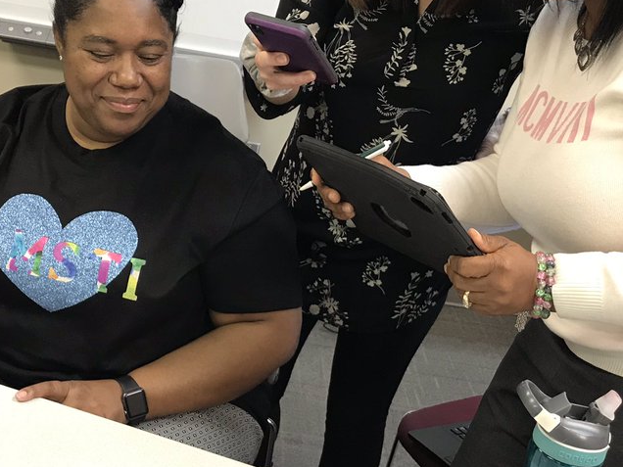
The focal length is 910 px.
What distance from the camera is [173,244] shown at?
1.48 m

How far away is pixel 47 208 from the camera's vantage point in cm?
149

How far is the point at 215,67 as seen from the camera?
2.24 meters

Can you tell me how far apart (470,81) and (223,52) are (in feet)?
5.58

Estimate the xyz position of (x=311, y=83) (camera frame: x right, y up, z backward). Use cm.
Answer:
(0, 26, -160)

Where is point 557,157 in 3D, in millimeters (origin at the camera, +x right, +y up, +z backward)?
(311, 97, -1180)

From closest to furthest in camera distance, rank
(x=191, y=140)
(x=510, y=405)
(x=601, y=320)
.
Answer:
(x=601, y=320) → (x=510, y=405) → (x=191, y=140)

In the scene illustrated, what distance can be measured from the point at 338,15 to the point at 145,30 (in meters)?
0.38

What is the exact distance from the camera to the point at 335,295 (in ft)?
5.68

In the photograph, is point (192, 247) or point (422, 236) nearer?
point (422, 236)

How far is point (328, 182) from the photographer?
1.39 metres

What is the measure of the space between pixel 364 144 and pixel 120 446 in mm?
751

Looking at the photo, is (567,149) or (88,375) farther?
(88,375)

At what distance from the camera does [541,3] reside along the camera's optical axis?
1505 mm

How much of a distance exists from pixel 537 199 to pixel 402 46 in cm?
47

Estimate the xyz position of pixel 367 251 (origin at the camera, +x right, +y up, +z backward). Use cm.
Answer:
(10, -3, -169)

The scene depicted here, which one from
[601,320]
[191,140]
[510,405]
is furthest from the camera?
[191,140]

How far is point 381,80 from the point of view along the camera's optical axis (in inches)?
63.1

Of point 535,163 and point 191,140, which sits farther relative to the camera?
point 191,140

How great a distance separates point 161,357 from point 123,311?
0.10 meters

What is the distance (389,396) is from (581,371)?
666 millimetres

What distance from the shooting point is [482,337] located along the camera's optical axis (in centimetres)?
347

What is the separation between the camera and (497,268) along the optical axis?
114 cm
